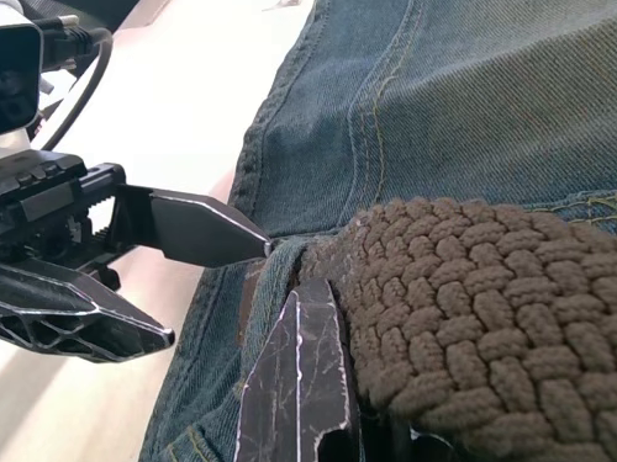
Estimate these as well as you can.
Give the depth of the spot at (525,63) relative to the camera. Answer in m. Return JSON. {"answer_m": 0.17}
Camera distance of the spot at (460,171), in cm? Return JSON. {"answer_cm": 17}
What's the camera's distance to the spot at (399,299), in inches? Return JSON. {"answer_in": 3}
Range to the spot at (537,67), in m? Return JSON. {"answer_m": 0.17}
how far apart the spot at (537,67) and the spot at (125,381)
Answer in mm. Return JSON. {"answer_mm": 224}
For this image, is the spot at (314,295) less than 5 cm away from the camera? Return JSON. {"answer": false}
